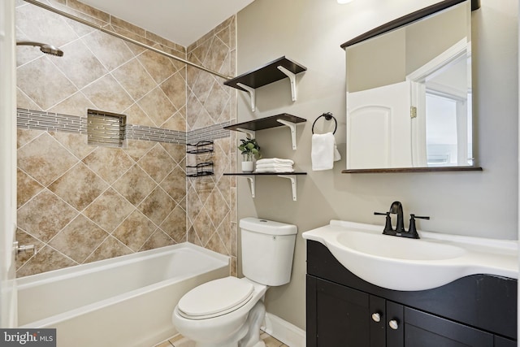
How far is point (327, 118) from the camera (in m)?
1.582
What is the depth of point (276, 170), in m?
1.721
